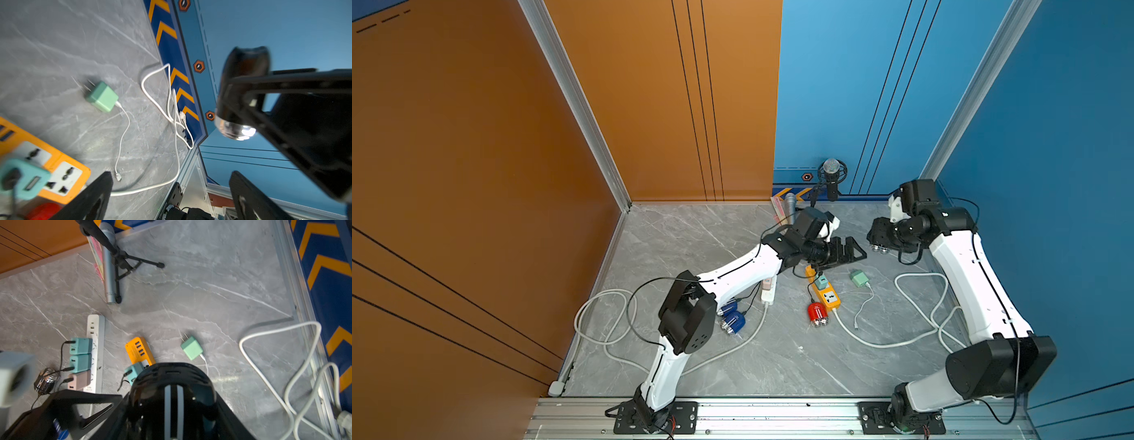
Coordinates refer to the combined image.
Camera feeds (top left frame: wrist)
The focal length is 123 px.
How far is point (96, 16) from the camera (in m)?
0.270
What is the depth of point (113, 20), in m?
0.303
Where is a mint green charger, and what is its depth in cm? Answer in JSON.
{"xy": [101, 96], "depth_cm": 23.7}
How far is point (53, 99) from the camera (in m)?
0.199
